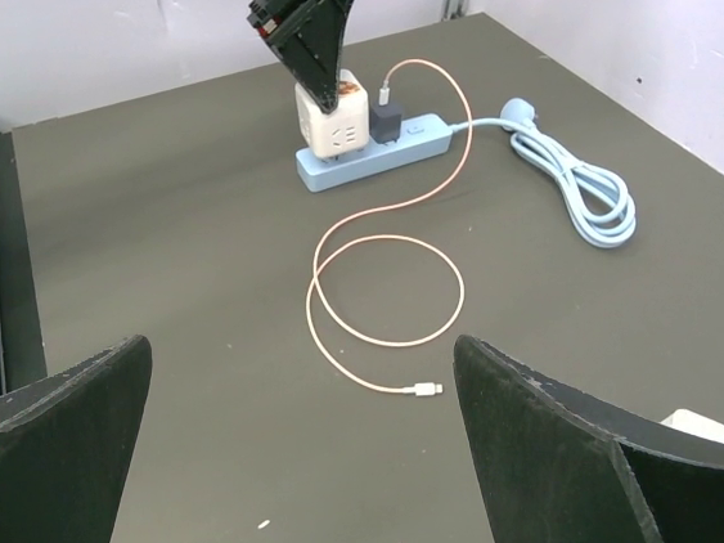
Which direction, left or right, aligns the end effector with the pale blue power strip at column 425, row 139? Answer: Right.
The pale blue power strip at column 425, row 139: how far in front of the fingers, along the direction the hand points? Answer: 38.4 cm.
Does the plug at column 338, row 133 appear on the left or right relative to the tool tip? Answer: Right.
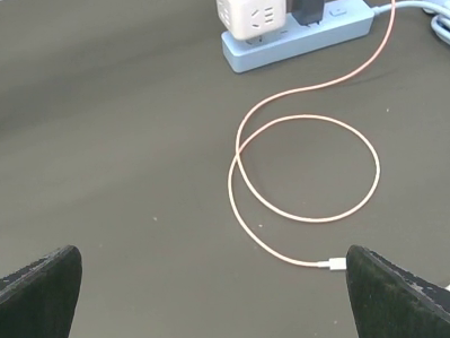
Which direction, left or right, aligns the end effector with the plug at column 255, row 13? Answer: Right.
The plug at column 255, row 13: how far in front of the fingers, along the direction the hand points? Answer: 32.1 cm.
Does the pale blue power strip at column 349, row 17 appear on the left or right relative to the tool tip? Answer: Right.
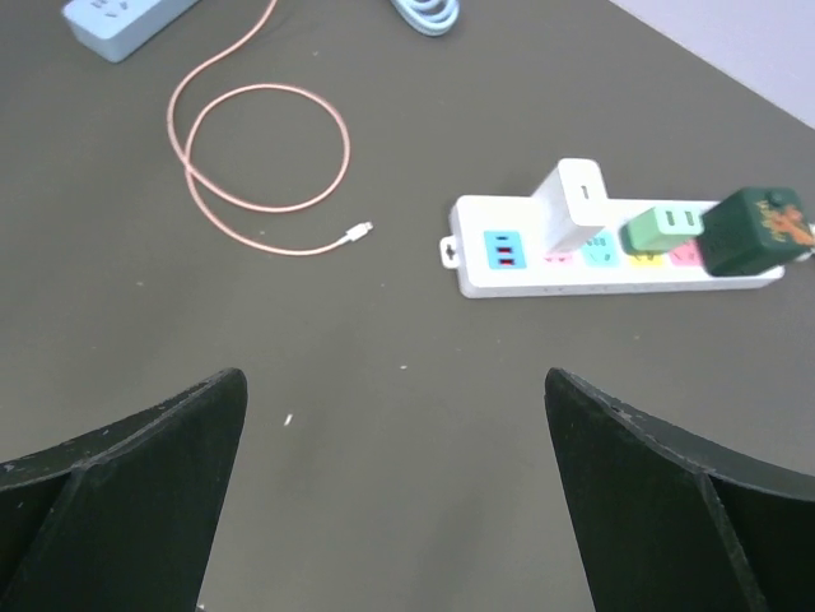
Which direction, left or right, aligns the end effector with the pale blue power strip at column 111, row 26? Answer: Left.
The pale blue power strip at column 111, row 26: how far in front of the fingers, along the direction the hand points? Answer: 33.6 cm.
